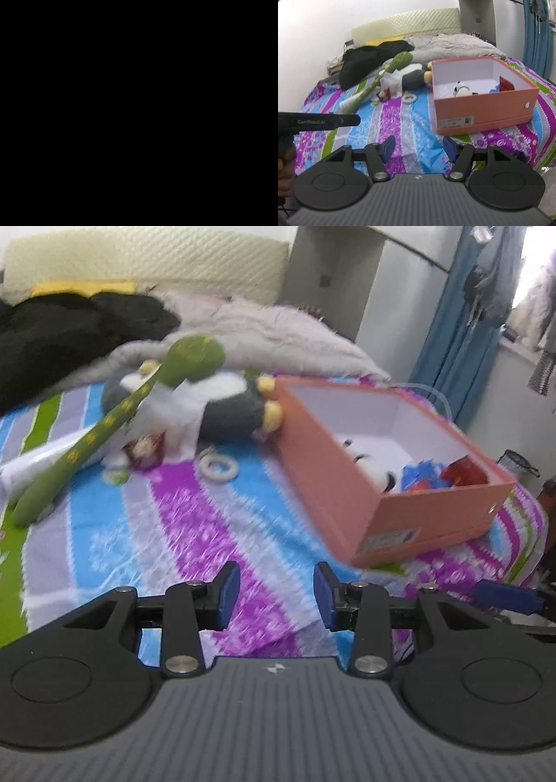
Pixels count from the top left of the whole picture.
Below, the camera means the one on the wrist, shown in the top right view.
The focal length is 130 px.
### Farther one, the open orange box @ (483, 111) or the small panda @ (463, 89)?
The small panda

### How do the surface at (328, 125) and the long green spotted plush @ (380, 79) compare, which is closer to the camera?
The surface at (328, 125)

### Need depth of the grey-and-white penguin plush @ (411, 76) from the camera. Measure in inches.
About 20.9 inches

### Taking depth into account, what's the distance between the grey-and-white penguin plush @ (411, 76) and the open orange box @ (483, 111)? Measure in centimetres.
About 33.6 centimetres

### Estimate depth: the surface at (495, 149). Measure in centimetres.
About 7.6 centimetres

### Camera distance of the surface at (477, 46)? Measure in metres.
About 0.980 metres

